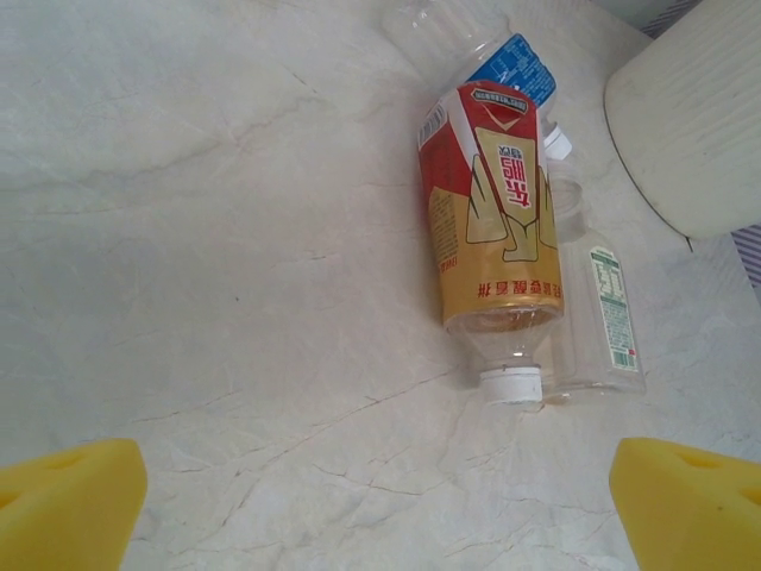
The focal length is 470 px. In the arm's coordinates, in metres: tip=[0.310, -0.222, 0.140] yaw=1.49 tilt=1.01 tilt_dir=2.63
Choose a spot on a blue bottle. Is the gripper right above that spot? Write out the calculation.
Blue bottle: at (500, 64)
Spot straight below the gripper: (209, 482)
Gap right in the image ≈ 0.131 m
Gap up in the image ≈ 0.247 m
Image right, in the arm's axes = (cos(yaw), sin(yaw)) = (cos(1.49), sin(1.49)) = (0.081, 0.997)
Image up, in the arm's axes = (-sin(yaw), cos(yaw)) = (-0.997, 0.081)
Move = gap right × image right + gap up × image up = 0.131 × (0.081, 0.997) + 0.247 × (-0.997, 0.081) = (-0.236, 0.151) m
Goal = tip + move = (0.310, -0.222) + (-0.236, 0.151) = (0.074, -0.071) m
Length of the move = √((-0.236)² + 0.151²) = 0.280 m
Lined up (within 0.02 m)? 0.280 ≥ 0.02, so no
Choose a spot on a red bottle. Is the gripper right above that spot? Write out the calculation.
Red bottle: at (494, 237)
Spot straight below the gripper: (209, 482)
Gap right in the image ≈ 0.110 m
Gap up in the image ≈ 0.114 m
Image right, in the arm's axes = (cos(yaw), sin(yaw)) = (cos(1.49), sin(1.49)) = (0.081, 0.997)
Image up, in the arm's axes = (-sin(yaw), cos(yaw)) = (-0.997, 0.081)
Move = gap right × image right + gap up × image up = 0.110 × (0.081, 0.997) + 0.114 × (-0.997, 0.081) = (-0.105, 0.119) m
Goal = tip + move = (0.310, -0.222) + (-0.105, 0.119) = (0.205, -0.103) m
Length of the move = √((-0.105)² + 0.119²) = 0.159 m
Lined up (within 0.02 m)? 0.159 ≥ 0.02, so no
